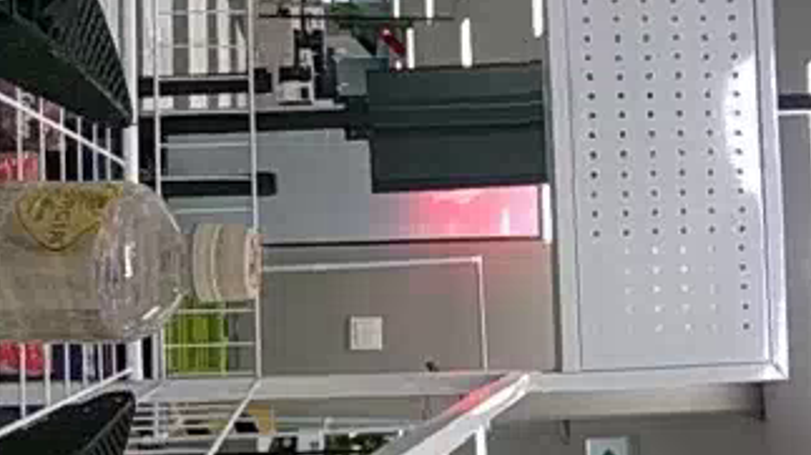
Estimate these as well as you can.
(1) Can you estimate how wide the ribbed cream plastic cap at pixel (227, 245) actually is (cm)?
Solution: Roughly 2.6 cm.
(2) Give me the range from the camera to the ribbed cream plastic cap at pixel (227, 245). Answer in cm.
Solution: Roughly 20.4 cm.
